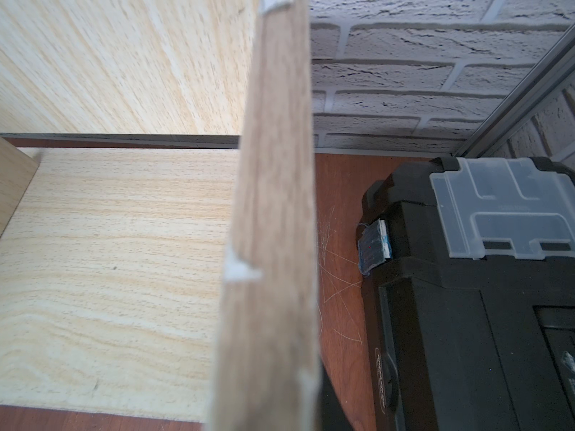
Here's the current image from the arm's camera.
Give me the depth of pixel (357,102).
40.1 cm

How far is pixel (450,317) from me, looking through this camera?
19.7 cm

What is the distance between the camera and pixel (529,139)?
37.2 cm

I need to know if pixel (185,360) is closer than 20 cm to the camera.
Yes

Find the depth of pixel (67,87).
10.7 cm

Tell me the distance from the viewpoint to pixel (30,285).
13.8 cm

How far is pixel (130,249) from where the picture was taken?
14.3 cm

